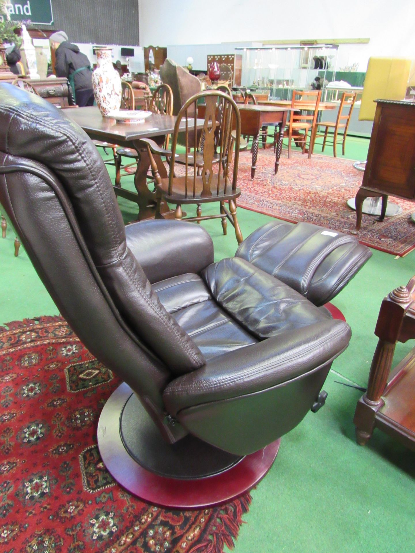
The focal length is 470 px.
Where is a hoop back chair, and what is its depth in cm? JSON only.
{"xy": [205, 162], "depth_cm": 229.6}
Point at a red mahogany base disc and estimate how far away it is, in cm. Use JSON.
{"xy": [169, 485], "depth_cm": 145.4}
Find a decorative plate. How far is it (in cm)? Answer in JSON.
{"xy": [129, 115], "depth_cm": 264.8}
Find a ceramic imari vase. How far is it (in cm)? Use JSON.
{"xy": [106, 82], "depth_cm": 260.7}
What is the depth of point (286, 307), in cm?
154.0
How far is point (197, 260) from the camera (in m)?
1.80
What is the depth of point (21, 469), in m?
1.51
